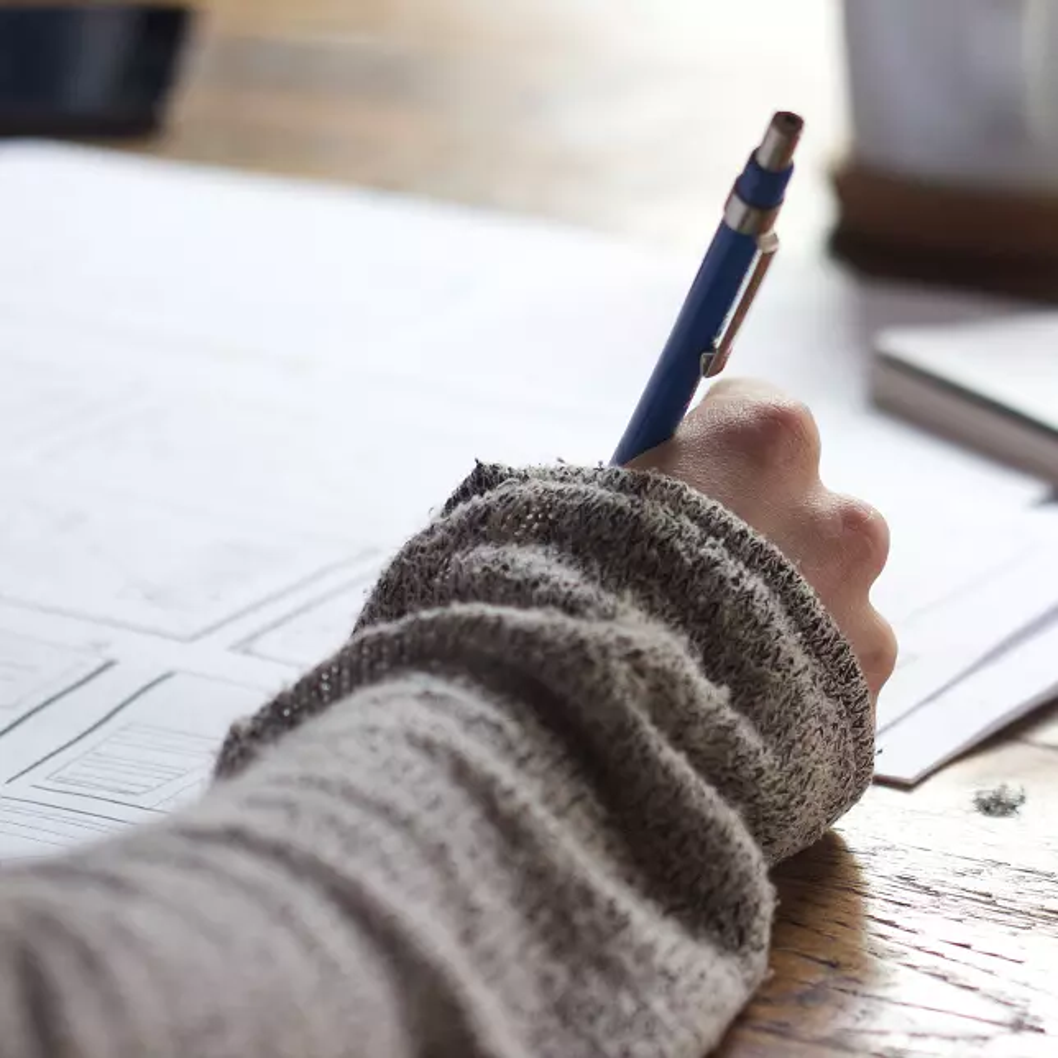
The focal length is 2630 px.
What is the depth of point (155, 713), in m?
0.650
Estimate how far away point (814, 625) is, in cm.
56.8
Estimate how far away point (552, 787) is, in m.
0.516
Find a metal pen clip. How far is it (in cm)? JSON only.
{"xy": [741, 308], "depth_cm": 59.9}
